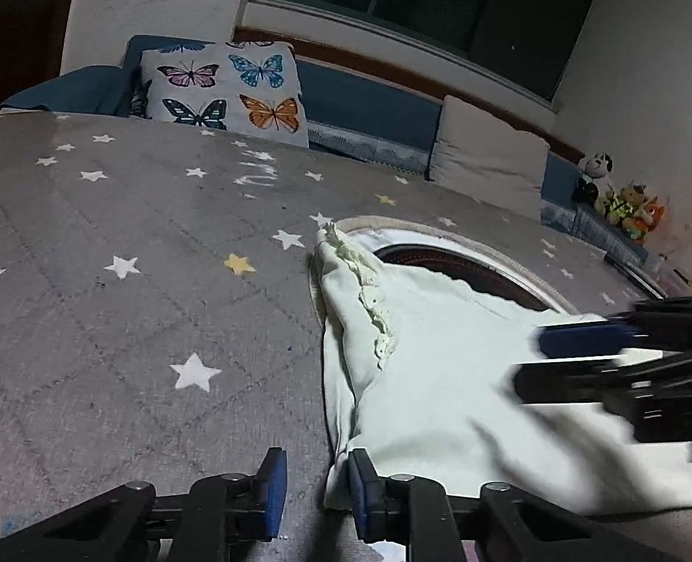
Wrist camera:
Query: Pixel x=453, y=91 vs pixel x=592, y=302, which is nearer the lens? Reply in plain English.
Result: Checking pixel x=453, y=91 against pixel x=592, y=302, the one with less depth is pixel x=592, y=302.
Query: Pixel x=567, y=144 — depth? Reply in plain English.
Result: Pixel x=567, y=144 is at a depth of 2.53 metres.
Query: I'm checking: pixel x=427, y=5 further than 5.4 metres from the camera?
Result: No
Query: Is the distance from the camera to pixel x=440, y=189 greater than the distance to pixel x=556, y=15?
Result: No
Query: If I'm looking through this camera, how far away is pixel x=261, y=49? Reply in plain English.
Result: From where the picture was taken, pixel x=261, y=49 is about 1.55 metres away.
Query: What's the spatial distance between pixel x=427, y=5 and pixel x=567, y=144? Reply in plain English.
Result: The distance from pixel x=427, y=5 to pixel x=567, y=144 is 1.23 metres.
